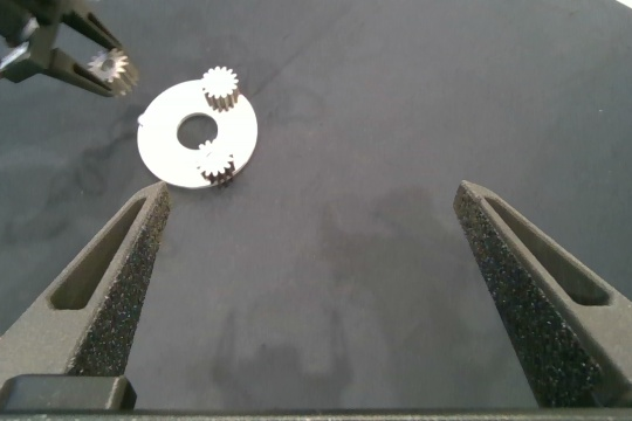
* **the gear at x=220, y=77 width:** 0.039m
